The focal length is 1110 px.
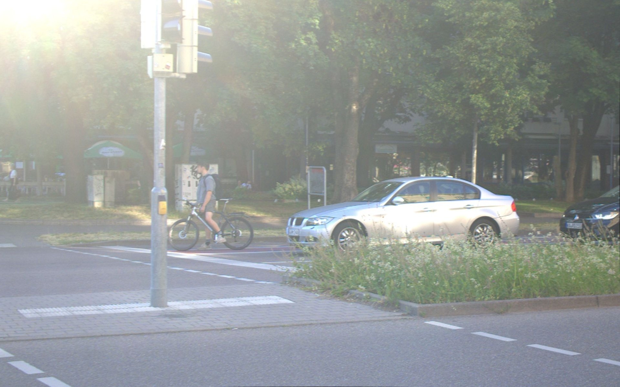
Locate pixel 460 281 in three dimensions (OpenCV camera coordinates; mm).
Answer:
(1582, 947, 11449)

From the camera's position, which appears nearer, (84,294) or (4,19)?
(84,294)

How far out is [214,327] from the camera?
9900 mm

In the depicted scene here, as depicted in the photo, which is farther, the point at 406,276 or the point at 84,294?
the point at 84,294

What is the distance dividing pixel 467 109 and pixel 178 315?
20.8 metres

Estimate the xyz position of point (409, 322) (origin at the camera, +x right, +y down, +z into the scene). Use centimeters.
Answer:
(95, 123, 1033)

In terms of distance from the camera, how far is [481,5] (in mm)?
29419

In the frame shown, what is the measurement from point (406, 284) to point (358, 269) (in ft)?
4.02

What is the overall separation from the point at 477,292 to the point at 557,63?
2541 centimetres

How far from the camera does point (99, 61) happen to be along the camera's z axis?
92.7ft

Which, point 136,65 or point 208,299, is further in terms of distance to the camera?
point 136,65

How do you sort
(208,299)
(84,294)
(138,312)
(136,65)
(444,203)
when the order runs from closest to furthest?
(138,312) < (208,299) < (84,294) < (444,203) < (136,65)

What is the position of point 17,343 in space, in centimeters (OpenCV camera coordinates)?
(-235, 124, 898)

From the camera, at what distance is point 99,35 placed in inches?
1110

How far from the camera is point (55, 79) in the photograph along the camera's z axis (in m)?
29.5

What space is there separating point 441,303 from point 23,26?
68.9 ft

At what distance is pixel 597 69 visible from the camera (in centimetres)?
3379

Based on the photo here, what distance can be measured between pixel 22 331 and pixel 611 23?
1233 inches

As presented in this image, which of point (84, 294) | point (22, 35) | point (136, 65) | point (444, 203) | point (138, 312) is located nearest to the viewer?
point (138, 312)

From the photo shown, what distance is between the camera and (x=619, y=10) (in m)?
34.5

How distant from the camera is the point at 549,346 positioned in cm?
935

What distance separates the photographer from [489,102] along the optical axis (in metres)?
29.1

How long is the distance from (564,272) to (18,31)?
20.7 meters
